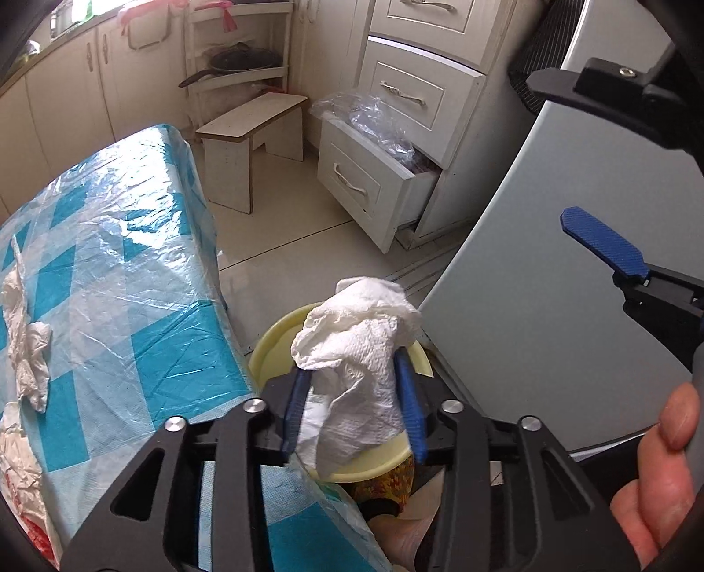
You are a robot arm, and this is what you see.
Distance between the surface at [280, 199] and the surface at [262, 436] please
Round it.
32 in
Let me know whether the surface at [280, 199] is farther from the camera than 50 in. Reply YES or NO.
NO
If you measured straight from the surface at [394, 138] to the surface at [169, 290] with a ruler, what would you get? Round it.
21 in
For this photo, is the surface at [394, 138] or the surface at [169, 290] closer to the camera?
the surface at [169, 290]
